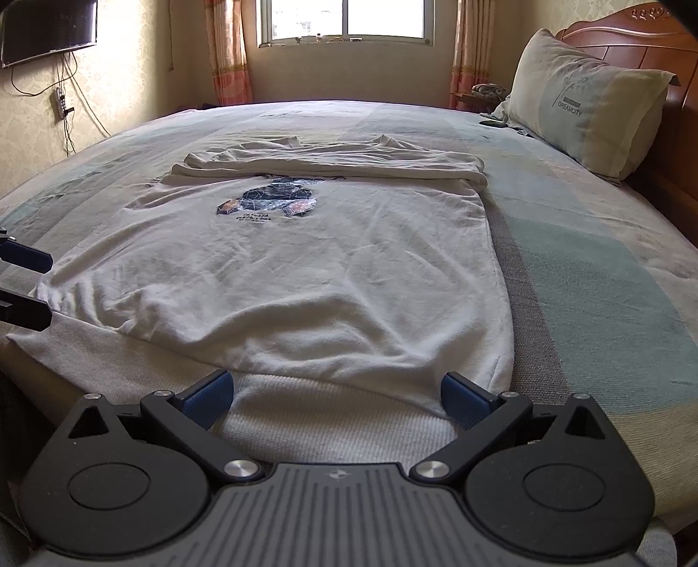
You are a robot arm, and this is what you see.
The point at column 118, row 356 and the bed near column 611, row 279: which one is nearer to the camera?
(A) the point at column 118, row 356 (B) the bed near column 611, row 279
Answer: (A)
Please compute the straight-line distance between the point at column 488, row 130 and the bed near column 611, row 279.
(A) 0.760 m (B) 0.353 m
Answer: (A)
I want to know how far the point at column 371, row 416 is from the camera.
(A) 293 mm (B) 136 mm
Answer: (B)
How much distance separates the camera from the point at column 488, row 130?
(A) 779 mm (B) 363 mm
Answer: (A)
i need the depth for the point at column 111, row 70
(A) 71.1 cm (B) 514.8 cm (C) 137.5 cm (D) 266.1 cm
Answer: (C)
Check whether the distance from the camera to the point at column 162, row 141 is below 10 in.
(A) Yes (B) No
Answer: (B)
